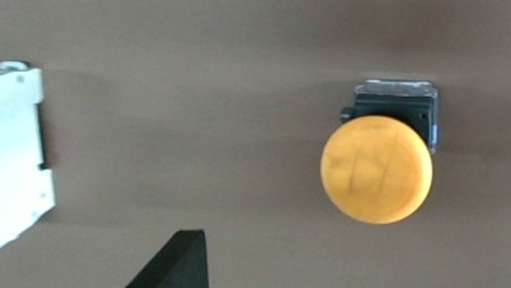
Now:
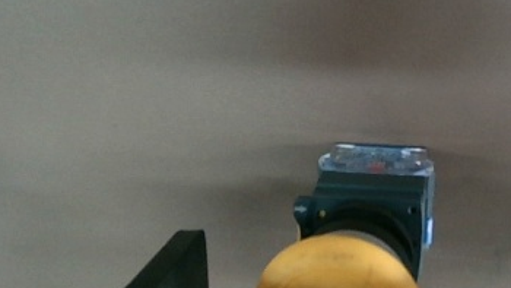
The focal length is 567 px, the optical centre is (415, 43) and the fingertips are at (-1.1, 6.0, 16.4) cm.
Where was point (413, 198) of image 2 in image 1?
[423, 108]
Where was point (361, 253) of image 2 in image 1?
[391, 125]
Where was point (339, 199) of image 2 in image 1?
[372, 109]
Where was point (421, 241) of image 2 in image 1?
[429, 137]
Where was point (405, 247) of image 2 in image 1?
[418, 133]
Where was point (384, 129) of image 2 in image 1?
[400, 70]
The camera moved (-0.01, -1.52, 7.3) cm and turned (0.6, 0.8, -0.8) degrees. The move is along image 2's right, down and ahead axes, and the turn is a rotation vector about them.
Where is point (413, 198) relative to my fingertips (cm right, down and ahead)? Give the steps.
In image 1: (423, 108)
Lens distortion: small
Without the rotation = (423, 108) rotated by (-0.6, -0.8, 0.8) degrees = (414, 114)
Shift in y = 114 − 198 = -84 px
Pixels from centre = 114 − 43 = 71 px
Depth = (focal length × move down − pixels from centre × move ahead) / shift = (567 × (-1.52) − 71 × 7.3) / (-84) = (-861.84 − 518.3) / (-84) = -1380.14 / (-84) = 16.4 cm
Right of the camera = (x − centre x) × depth / focal length = (413 − 415) × 16.4 / 567 = -0.1 cm
Down from the camera = (y − centre y) × depth / focal length = (198 − 43) × 16.4 / 567 = 4.5 cm
From the fingertips = (right, down, depth) − fingertips = (-0.1, 4.5, 16.4) − (-1.1, 6.0, 16.4) = (1.0, -1.5, 0.0) cm
Would the fingertips close on that exact spot? maybe
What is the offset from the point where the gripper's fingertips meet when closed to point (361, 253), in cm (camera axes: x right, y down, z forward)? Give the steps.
In image 1: (391, 125)
Lens distortion: small
Without the rotation = (391, 125) rotated by (-0.6, -0.8, 0.8) degrees = (382, 131)
Shift in y = 131 − 253 = -122 px
Pixels from centre = 131 − 43 = 88 px
Depth = (focal length × move down − pixels from centre × move ahead) / shift = (567 × (-1.52) − 88 × 7.3) / (-122) = (-861.84 − 642.4) / (-122) = -1504.24 / (-122) = 12.3 cm
Right of the camera = (x − centre x) × depth / focal length = (361 − 415) × 12.3 / 567 = -1.2 cm
Down from the camera = (y − centre y) × depth / focal length = (253 − 43) × 12.3 / 567 = 4.6 cm
From the fingertips = (right, down, depth) − fingertips = (-1.2, 4.6, 12.3) − (-1.1, 6.0, 16.4) = (-0.1, -1.4, -4.1) cm
Would the fingertips close on that exact spot? no
